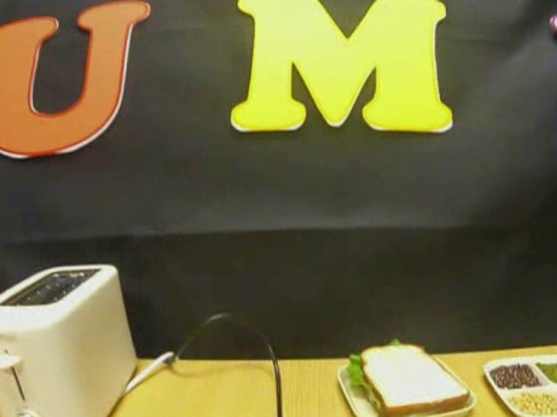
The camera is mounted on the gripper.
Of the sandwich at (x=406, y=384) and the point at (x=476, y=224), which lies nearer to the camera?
sandwich at (x=406, y=384)
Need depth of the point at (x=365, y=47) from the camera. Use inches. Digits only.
26.3
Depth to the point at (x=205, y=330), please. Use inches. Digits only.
25.5
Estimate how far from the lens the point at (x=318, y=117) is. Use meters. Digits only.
0.661
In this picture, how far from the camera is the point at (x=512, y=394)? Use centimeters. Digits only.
40.3
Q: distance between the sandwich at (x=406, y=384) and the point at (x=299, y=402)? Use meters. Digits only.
0.129
